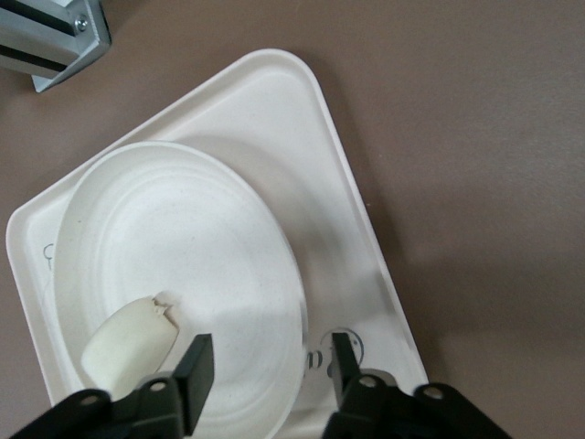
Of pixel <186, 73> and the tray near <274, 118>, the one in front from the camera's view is the tray near <274, 118>.
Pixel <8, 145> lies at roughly 31.5 centimeters from the camera.
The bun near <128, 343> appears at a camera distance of 21.8 centimeters.
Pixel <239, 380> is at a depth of 22.1 centimeters.
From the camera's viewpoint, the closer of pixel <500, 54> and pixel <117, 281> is pixel <500, 54>.
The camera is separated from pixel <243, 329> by 21.7 centimeters.
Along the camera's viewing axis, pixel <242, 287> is 21.4 centimeters out.
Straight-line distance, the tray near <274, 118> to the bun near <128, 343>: 16.3 centimeters.
